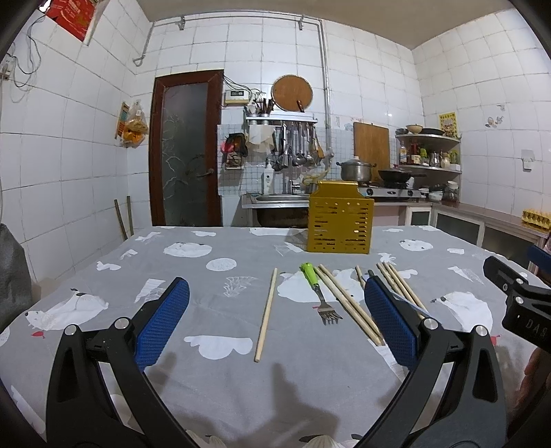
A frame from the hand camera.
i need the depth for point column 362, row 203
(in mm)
approx. 448 millimetres

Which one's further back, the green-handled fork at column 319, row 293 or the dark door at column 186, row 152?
the dark door

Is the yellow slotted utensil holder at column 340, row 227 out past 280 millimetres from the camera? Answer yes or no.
yes

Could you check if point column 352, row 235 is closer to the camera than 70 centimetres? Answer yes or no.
yes

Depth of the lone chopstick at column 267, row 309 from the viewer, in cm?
approx. 26.4 centimetres

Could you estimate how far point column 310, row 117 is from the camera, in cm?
approx. 164.1 centimetres

